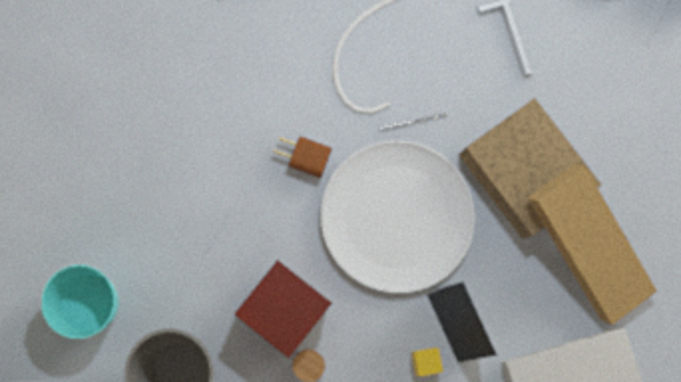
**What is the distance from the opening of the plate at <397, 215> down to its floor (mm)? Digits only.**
9

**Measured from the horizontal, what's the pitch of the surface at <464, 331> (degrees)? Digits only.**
73

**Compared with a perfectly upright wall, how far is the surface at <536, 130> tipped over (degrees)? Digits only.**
90

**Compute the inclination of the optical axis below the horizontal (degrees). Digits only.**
80

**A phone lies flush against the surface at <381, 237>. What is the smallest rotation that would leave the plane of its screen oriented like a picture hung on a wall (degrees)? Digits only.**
90

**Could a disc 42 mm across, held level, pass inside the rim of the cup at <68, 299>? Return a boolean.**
true

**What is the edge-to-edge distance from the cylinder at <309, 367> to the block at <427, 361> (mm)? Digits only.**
79

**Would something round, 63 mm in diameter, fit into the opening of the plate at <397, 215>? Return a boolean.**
true

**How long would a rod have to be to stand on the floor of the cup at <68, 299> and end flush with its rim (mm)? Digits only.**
46

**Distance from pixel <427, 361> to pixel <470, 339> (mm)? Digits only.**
44

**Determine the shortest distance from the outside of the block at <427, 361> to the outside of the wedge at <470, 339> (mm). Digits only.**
13

